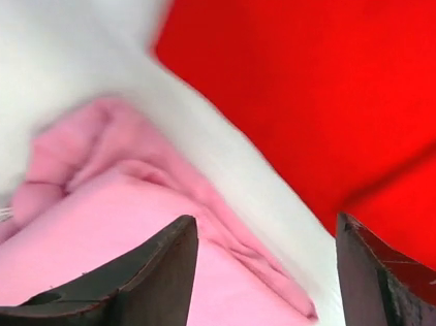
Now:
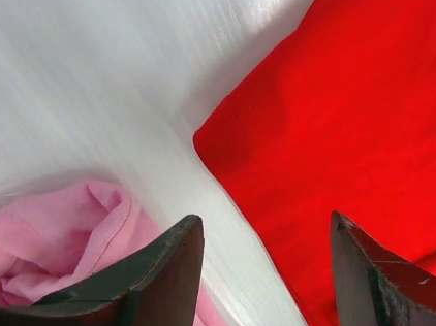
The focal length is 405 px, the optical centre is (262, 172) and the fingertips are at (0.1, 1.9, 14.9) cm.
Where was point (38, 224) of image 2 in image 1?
[74, 138]
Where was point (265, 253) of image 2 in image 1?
[258, 153]
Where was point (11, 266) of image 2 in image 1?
[69, 173]
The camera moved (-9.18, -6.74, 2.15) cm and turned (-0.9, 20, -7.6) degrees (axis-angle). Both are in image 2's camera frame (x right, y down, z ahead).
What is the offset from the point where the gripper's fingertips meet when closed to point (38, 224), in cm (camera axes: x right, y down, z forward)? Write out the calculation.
In image 1: (74, 138)
Lens distortion: small
With the camera's turn undone = (74, 138) rotated by (0.9, -20, 7.6) degrees = (-132, 79)
Shift in x = -132 - 38 = -170 px
Pixels from centre = -132 - 262 = -394 px
Depth = (focal length * move right - pixels from centre * move ahead) / shift = (405 * (-9.18) - (-394) * 2.15) / (-170) = (-3717.9 - (-847.1)) / (-170) = -2870.8 / (-170) = 16.9 cm
Right of the camera = (x - centre x) * depth / focal length = (38 - 262) * 16.9 / 405 = -9.3 cm
Down from the camera = (y - centre y) * depth / focal length = (224 - 172) * 16.9 / 405 = 2.2 cm
Offset = (right, down, depth) - fingertips = (-9.3, 2.2, 16.9) - (0.1, 1.9, 14.9) = (-9.4, 0.3, 2.0) cm
Between the fingers? no
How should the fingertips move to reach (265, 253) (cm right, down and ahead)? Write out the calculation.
In image 1: (258, 153)
Lens distortion: small
With the camera's turn undone = (258, 153) rotated by (0.9, -20, 7.6) degrees = (114, 135)
Shift in x = 114 - 265 = -151 px
Pixels from centre = 114 - 262 = -148 px
Depth = (focal length * move right - pixels from centre * move ahead) / shift = (405 * (-9.18) - (-148) * 2.15) / (-151) = (-3717.9 - (-318.2)) / (-151) = -3399.7 / (-151) = 22.5 cm
Right of the camera = (x - centre x) * depth / focal length = (265 - 262) * 22.5 / 405 = 0.2 cm
Down from the camera = (y - centre y) * depth / focal length = (253 - 172) * 22.5 / 405 = 4.5 cm
Offset = (right, down, depth) - fingertips = (0.2, 4.5, 22.5) - (0.1, 1.9, 14.9) = (0.1, 2.6, 7.6) cm
Between the fingers? no
